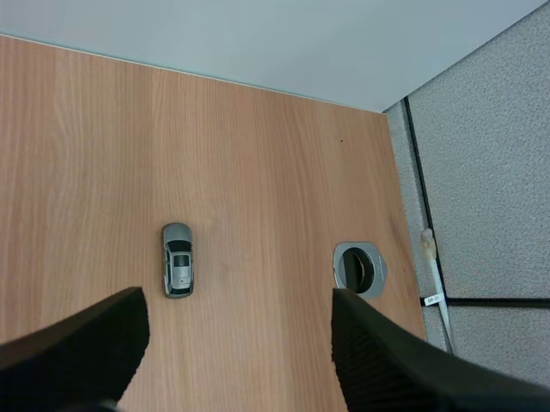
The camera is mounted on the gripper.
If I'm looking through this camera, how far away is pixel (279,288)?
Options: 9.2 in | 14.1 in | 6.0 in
14.1 in
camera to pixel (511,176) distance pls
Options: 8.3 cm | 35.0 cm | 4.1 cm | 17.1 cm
35.0 cm
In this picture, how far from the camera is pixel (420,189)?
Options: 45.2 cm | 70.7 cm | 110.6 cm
45.2 cm
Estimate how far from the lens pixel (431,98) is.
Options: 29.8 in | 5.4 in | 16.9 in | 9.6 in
16.9 in
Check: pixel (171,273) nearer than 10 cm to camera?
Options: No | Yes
No
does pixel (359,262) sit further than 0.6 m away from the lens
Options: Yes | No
No
